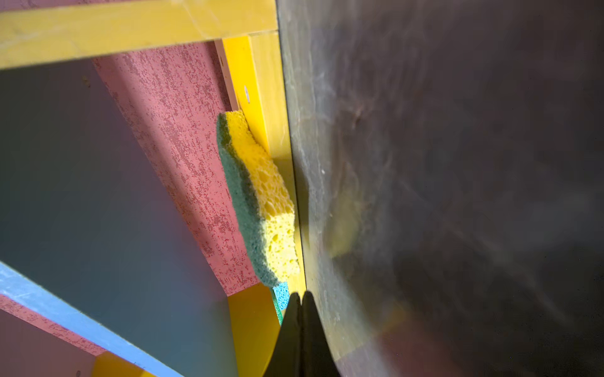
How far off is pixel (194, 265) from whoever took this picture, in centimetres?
Approximately 32.6 centimetres.

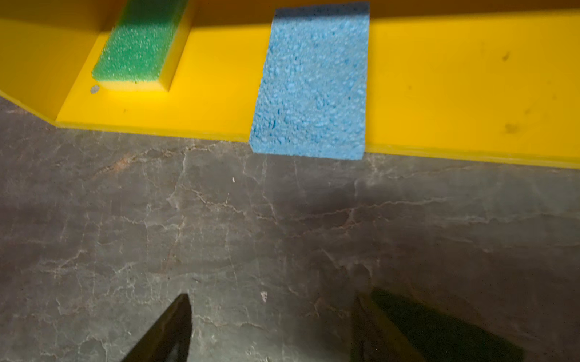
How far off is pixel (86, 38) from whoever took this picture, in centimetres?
Approximately 23.2 centimetres.

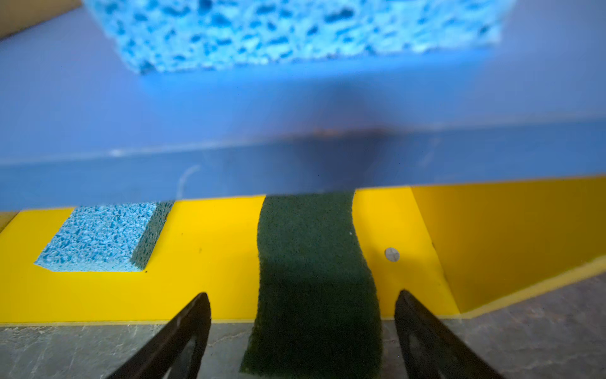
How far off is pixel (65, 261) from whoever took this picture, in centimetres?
Approximately 15.6 centimetres.

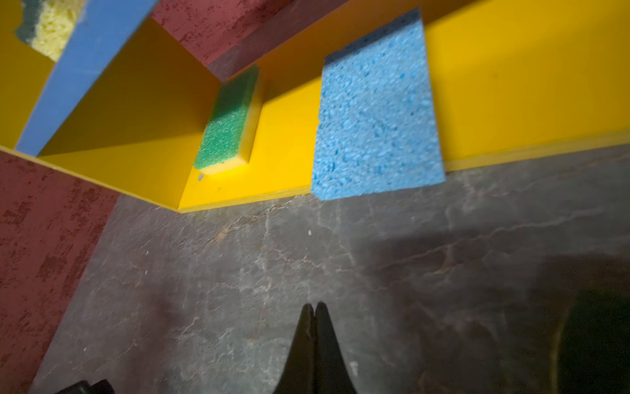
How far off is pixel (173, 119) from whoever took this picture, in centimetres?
Approximately 27.8 centimetres.

